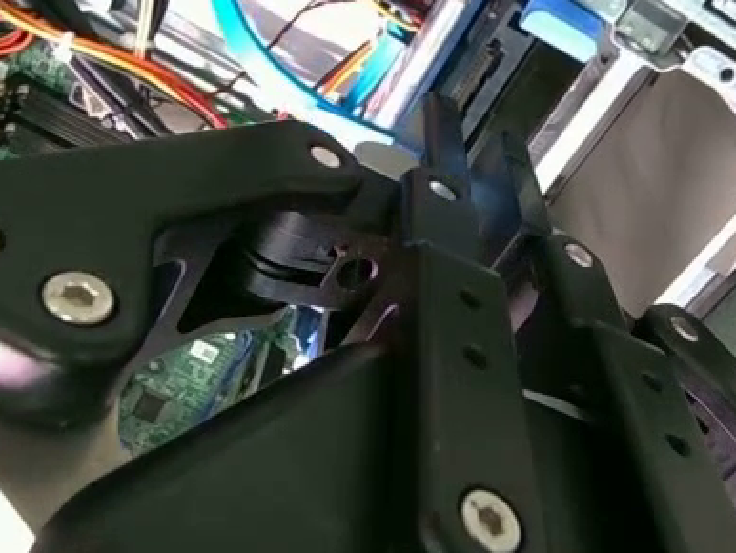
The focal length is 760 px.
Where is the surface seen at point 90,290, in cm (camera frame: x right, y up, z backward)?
(-2.7, -0.1, -7.5)

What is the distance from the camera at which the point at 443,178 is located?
12.3cm

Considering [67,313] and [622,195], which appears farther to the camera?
[622,195]

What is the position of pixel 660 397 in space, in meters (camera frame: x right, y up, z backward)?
(0.036, -0.015, -0.093)

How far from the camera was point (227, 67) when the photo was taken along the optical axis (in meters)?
0.335

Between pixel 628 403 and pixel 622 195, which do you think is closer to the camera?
pixel 628 403

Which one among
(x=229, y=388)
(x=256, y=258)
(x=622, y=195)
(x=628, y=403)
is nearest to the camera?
(x=628, y=403)

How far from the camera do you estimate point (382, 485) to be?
0.243 feet

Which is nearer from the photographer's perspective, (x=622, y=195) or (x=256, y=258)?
(x=256, y=258)

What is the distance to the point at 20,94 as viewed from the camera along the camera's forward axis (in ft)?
1.082

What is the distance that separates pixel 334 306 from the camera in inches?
4.68

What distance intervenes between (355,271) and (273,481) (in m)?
0.052

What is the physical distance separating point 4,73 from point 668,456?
33.1 cm

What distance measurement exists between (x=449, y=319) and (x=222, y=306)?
40 millimetres

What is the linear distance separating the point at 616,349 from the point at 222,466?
0.054 metres

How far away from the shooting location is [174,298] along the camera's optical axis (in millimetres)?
101

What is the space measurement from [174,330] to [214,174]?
0.91 inches

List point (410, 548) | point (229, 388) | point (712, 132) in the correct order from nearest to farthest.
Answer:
point (410, 548) → point (712, 132) → point (229, 388)

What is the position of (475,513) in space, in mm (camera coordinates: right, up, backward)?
(9, -20, -67)

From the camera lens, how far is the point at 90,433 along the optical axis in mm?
76

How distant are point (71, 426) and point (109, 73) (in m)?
0.209

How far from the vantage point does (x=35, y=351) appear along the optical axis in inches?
2.69

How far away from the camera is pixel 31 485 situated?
6.9 centimetres
